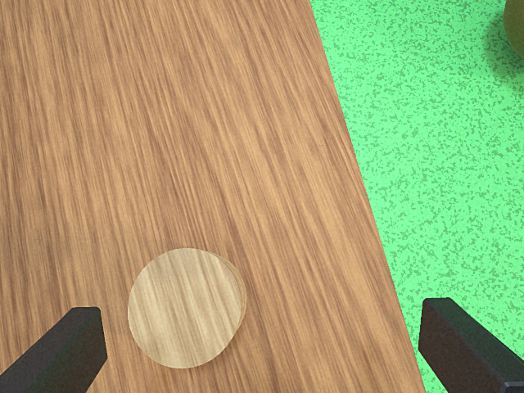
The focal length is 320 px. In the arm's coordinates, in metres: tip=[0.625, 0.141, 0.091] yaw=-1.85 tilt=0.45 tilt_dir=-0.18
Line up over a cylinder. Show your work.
Cylinder: at (186, 307)
Where the gripper would land: (269, 298)
Offset right in the picture ~ -0.038 m
Offset up in the picture ~ -0.001 m
Picture right, in the arm's axes = (cos(yaw), sin(yaw)) = (cos(-1.85), sin(-1.85)) = (-0.276, -0.961)
Picture up, in the arm's axes = (-sin(yaw), cos(yaw)) = (0.961, -0.276)
Move = offset right * picture right + offset up * picture up = -0.038 * (-0.276, -0.961) + (-0.001) * (0.961, -0.276) = (0.010, 0.037) m
Target = tip + move = (0.625, 0.141) + (0.010, 0.037) = (0.635, 0.178) m
Length of the move = sqrt(0.010**2 + 0.037**2) = 0.038 m
Already lined up (within 0.02 m)? 0.038 >= 0.02, so no
